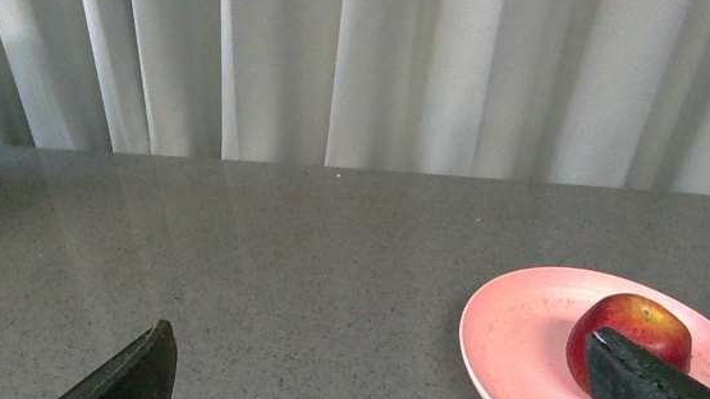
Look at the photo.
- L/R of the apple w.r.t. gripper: Right.
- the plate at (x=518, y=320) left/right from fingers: Right: 6 inches.
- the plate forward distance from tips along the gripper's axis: 11 inches.
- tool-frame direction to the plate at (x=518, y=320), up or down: Down.
